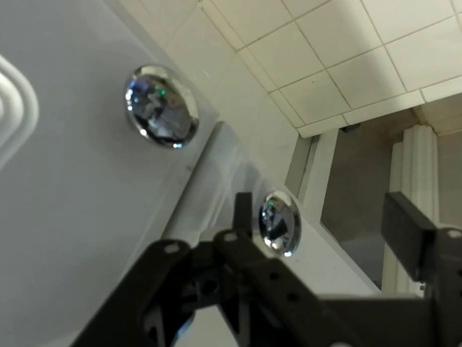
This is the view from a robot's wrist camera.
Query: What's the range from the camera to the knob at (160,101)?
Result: The depth is 138 mm.
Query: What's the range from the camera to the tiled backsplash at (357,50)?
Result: The depth is 652 mm.
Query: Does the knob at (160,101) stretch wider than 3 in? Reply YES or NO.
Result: NO
